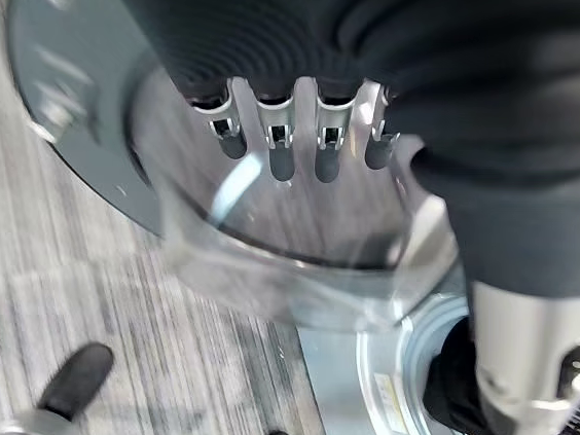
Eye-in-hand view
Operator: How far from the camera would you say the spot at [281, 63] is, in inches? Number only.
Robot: 3.0
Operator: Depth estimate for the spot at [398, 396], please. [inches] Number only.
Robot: 19.4
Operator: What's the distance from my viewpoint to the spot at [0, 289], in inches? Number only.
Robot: 20.9
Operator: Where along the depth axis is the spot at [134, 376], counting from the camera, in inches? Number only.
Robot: 22.5
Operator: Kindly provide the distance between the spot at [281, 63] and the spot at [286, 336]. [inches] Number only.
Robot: 28.7
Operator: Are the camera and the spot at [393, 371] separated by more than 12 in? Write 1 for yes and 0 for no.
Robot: 1
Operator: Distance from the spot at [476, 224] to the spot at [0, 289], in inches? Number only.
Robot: 27.1
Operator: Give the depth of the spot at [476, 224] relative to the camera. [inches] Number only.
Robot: 2.7
